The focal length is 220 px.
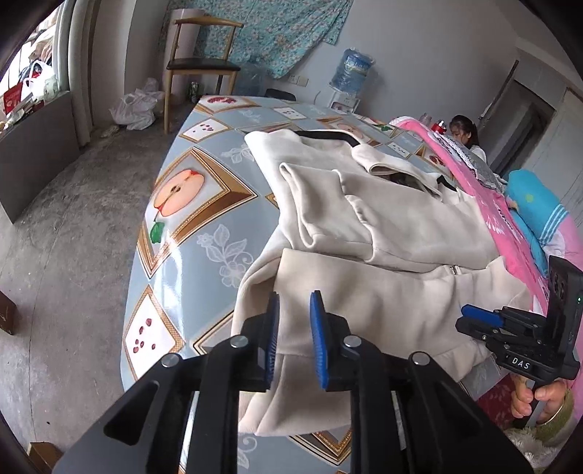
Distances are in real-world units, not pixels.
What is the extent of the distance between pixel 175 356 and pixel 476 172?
42.09 inches

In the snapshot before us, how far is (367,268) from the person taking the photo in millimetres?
180

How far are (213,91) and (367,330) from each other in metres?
1.890

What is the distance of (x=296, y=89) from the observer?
1.578m

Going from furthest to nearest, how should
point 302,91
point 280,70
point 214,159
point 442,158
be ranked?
point 302,91
point 280,70
point 442,158
point 214,159

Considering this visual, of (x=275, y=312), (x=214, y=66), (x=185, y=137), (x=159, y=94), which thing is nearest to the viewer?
(x=275, y=312)

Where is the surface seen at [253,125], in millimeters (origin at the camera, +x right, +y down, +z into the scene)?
(-63, -196, 325)

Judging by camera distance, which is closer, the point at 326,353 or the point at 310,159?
the point at 326,353

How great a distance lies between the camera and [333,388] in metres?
0.067

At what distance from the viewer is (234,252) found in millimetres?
174

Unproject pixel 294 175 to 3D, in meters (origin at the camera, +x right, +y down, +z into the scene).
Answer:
(0.003, -0.066, 0.204)

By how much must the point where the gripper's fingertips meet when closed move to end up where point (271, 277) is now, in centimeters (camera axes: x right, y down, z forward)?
(-1.4, -1.2, 2.7)

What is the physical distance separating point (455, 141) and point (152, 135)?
1.574 metres

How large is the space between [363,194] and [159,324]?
0.256 metres

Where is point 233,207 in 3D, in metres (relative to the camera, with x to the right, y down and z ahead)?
(-0.055, -0.036, 0.204)

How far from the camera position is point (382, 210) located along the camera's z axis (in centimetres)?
26.5

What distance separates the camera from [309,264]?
161 mm

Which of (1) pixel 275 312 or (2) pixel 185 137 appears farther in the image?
(2) pixel 185 137

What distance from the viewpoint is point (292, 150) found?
10.32 inches

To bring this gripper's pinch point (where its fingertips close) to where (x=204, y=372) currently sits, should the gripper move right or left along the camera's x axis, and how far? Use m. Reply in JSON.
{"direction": "left", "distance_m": 0.027}

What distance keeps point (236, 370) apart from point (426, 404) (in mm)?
61

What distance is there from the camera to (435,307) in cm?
18.2

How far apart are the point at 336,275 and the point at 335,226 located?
4.7 centimetres

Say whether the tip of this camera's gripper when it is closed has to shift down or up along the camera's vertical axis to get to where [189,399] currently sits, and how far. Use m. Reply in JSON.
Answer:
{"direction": "down", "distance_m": 0.018}

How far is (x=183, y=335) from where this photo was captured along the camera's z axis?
130 mm

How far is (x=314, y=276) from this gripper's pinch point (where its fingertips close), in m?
0.035

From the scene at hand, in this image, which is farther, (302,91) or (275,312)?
(302,91)
